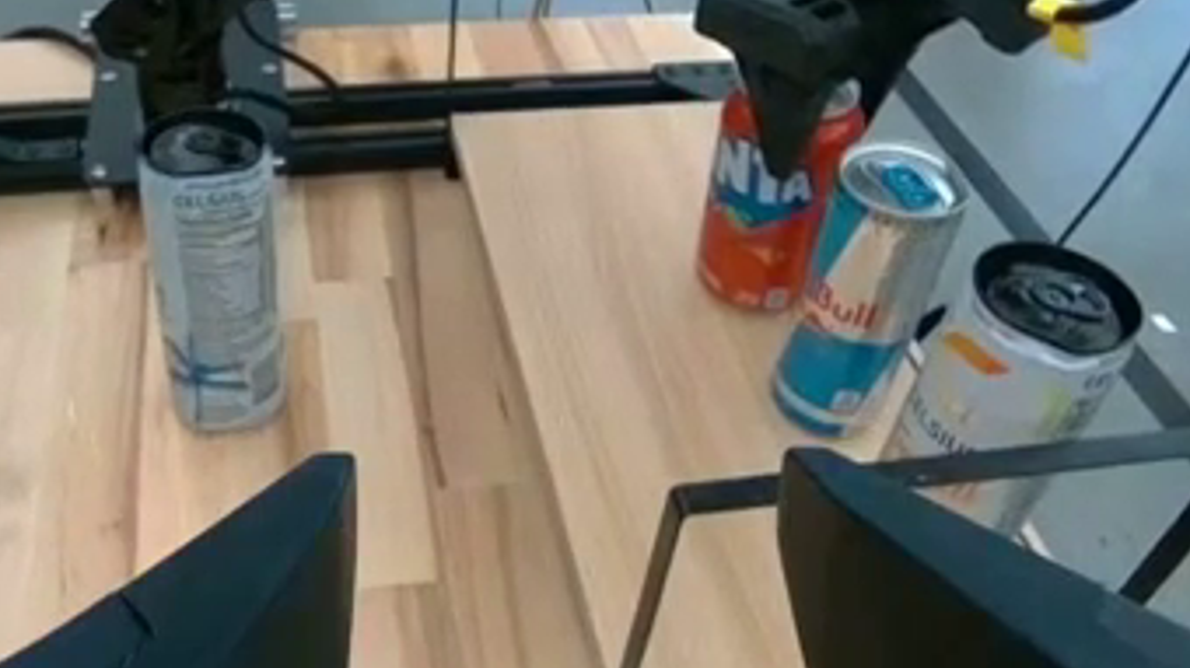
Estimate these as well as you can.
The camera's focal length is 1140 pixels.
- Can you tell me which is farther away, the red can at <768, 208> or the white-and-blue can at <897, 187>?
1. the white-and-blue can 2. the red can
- 2
